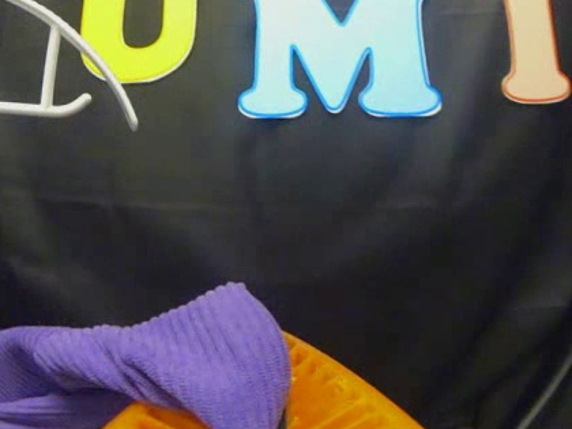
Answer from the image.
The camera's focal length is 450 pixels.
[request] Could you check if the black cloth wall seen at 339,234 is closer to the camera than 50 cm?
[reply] No.
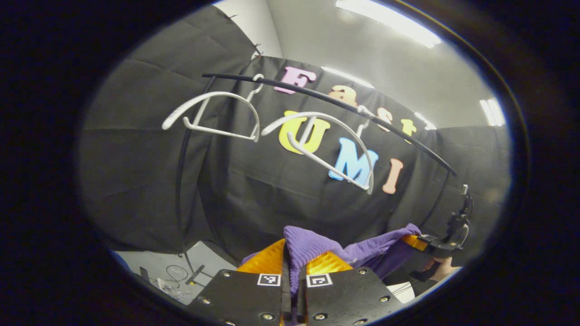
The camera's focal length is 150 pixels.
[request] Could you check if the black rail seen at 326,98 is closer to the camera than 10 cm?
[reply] No.
